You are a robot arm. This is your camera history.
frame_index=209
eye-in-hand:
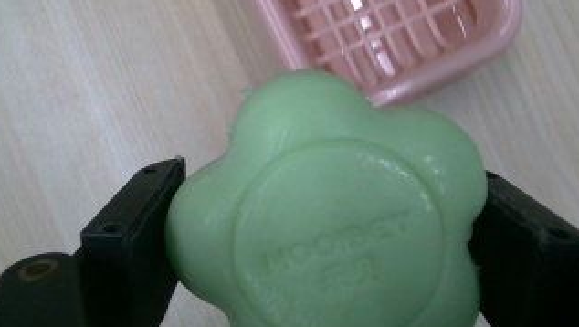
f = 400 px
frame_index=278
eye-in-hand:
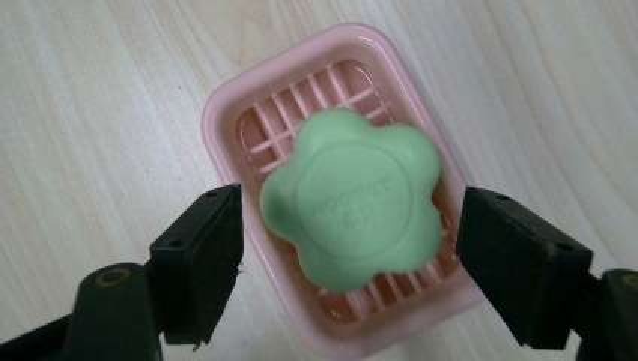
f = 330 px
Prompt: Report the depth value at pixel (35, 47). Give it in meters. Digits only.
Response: 0.169

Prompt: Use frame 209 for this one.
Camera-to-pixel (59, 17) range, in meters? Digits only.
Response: 0.161

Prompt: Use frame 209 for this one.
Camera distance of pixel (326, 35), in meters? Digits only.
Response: 0.150

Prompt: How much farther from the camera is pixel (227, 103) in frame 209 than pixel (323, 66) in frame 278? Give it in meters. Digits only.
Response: 0.033

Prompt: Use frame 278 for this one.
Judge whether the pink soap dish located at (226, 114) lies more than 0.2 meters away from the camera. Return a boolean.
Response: False

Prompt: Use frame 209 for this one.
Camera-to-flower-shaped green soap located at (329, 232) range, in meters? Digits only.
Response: 0.067

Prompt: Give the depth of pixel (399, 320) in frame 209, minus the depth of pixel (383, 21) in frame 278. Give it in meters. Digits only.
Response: -0.086

